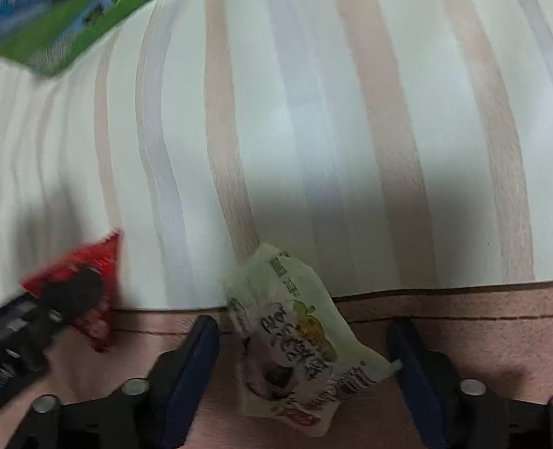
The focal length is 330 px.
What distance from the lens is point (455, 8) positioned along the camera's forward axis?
9.9 centimetres

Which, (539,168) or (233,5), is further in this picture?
(233,5)

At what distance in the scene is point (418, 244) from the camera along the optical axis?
0.117 m

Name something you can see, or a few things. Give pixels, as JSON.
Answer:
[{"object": "pale green-and-white snack packet", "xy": [294, 344]}]

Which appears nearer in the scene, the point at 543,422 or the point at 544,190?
the point at 543,422

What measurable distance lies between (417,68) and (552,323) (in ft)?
0.386

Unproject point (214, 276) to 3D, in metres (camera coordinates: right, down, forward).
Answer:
(-0.029, 0.024, 0.151)

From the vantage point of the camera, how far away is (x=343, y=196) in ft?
0.415

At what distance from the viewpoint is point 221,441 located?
0.148 metres

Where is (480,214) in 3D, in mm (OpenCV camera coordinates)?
(75, -4, 106)

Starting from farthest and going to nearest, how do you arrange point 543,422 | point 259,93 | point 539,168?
point 259,93
point 539,168
point 543,422

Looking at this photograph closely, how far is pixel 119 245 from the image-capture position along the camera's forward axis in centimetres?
17.3

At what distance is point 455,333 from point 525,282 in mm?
35

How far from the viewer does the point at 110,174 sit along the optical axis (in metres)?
0.175

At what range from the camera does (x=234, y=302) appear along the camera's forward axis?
14.1 cm

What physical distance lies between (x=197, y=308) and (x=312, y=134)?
9.7cm

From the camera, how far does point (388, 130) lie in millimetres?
117

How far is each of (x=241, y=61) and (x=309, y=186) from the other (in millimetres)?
67
